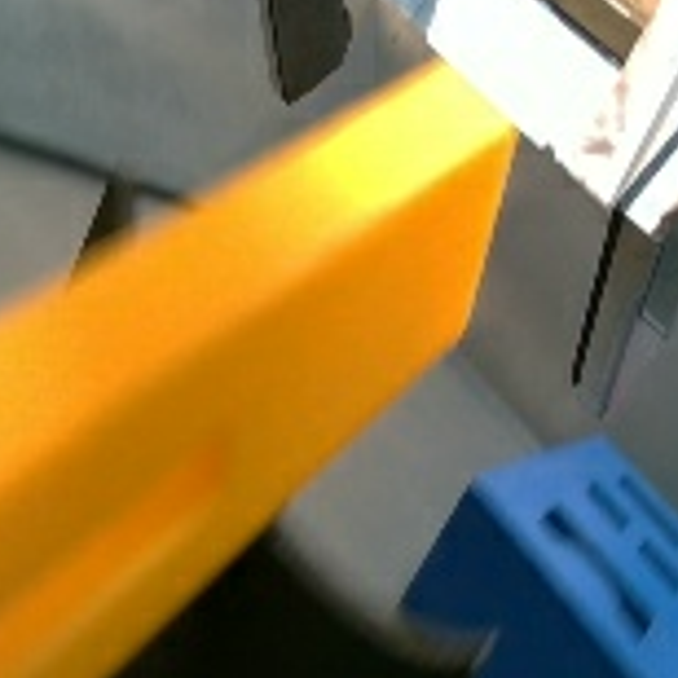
Q1. Please tell me the depth of pixel 565,565 as seen from the camera. [millimetres] Leave out the unit.
A1. 247

Q2. Of pixel 618,11 and pixel 257,578, which one is farther from the camera?
A2. pixel 618,11

Q3. What distance is pixel 631,548 from the camera at in millimetres? Leave out the unit.
A3. 311

Q4. Find the real distance, not the image one, between pixel 570,46 and pixel 257,578. [millimetres] Leave out the unit.
A4. 2031

Q5. Distance of pixel 292,173 from the lens in millimetres? Leave out the unit.
A5. 118

Q6. Report the depth value at pixel 138,372. [millimetres] Leave out the unit.
A6. 95

Q7. Depth estimate for pixel 570,46, please. [millimetres] Leave out the unit.
A7. 1930

